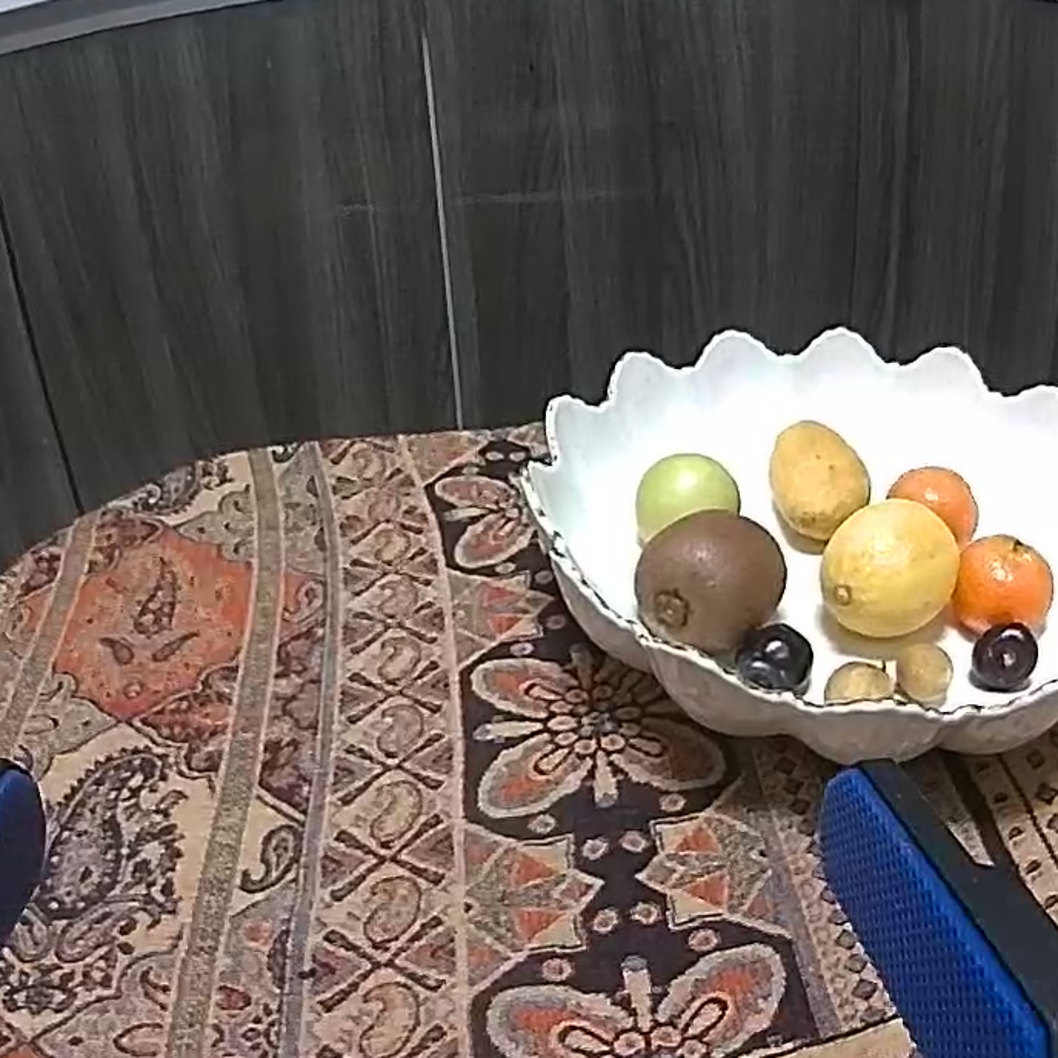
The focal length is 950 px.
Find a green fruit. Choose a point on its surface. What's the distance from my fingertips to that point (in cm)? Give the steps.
Where the fingertips would meet: at (431, 742), depth ≈ 13.1 cm
Green fruit: at (686, 495), depth ≈ 39.3 cm
Ahead = object depth - fingertip depth = 39.3 - 13.1 = 26.2 cm
Right of the fingertips ≈ 10.8 cm
Down from the fingertips ≈ -3.5 cm
Straight-line distance = √(ahead² + right² + down²) = √(26.2² + 10.8² + (-3.5)²) = 28.6 cm
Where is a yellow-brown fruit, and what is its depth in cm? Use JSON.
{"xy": [817, 480], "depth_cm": 40.5}
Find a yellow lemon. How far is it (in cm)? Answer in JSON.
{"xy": [889, 566], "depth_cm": 32.8}
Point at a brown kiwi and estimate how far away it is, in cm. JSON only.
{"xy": [706, 578], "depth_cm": 34.1}
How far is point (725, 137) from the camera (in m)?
0.768
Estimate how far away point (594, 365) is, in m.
0.876
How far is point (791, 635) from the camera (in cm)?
33.5
